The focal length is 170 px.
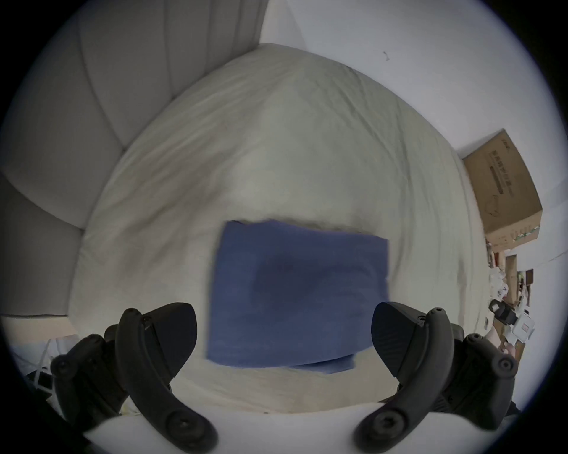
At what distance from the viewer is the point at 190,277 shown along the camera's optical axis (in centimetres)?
17.3

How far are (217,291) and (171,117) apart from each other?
0.331 meters

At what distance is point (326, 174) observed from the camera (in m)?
0.261

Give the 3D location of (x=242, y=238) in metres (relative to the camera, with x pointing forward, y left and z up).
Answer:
(0.185, 0.047, -0.013)

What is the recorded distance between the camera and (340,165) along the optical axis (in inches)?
10.84

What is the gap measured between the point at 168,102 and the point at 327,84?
44.5cm

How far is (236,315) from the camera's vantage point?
0.532 ft

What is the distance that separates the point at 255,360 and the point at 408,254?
30.2 cm

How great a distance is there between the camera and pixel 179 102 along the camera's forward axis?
251 mm

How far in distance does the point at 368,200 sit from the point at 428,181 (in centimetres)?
30.4

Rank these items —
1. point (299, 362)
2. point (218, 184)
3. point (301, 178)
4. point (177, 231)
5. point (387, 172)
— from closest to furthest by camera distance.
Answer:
point (299, 362)
point (177, 231)
point (218, 184)
point (301, 178)
point (387, 172)

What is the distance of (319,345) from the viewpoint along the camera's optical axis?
0.163m

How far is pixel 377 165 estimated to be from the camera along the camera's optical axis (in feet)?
0.994

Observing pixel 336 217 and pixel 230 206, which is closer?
pixel 230 206

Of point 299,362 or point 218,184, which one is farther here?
point 218,184

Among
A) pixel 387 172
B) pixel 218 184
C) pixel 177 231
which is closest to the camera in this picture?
pixel 177 231

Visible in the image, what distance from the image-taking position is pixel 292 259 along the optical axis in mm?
188

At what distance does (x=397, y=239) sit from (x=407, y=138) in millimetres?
396

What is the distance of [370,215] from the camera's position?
0.259 m

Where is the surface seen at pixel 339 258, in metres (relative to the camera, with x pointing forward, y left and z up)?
(0.202, -0.069, -0.038)

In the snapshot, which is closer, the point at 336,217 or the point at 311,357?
the point at 311,357

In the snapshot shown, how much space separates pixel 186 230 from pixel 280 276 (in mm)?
128

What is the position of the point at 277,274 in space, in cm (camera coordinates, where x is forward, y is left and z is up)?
(18.0, 0.7, -5.2)
